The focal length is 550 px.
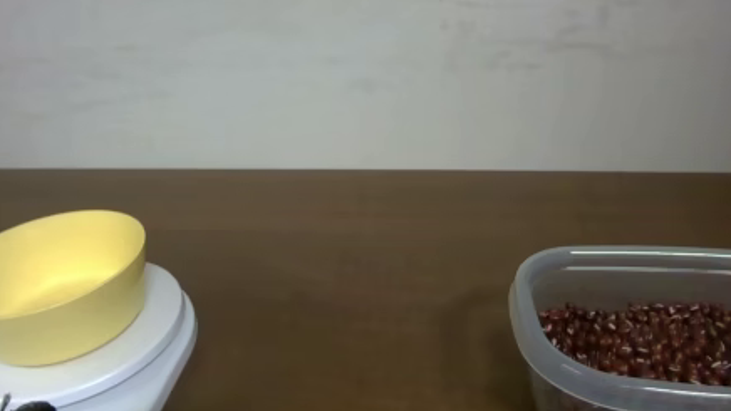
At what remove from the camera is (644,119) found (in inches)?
22.81

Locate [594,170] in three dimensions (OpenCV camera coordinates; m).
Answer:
(0.246, -0.037, 0.608)

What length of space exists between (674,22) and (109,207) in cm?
59.0

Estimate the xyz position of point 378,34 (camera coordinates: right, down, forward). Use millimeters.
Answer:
(12, -173, 566)

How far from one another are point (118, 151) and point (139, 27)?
0.514ft

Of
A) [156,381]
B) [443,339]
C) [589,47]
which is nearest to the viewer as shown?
[156,381]

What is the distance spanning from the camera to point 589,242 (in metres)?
0.476

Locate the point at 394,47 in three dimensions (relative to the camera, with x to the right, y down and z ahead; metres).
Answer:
(0.029, -0.161, 0.571)

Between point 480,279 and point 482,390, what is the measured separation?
11.9 centimetres

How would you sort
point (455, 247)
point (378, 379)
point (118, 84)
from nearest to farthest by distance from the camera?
point (378, 379)
point (455, 247)
point (118, 84)

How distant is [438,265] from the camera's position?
450mm

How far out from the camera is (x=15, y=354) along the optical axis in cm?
28.4

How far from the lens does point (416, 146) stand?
61.6cm

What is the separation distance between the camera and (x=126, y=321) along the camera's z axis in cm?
31.7

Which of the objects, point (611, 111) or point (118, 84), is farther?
point (118, 84)

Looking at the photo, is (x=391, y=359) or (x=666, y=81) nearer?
(x=391, y=359)

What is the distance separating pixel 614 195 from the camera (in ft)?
1.814

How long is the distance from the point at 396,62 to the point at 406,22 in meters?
0.041

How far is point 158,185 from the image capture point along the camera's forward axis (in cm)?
61.5

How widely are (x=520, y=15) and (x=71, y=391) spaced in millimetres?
496

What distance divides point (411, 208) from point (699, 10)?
319 millimetres

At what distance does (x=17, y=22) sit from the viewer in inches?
23.48

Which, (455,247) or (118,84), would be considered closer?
(455,247)
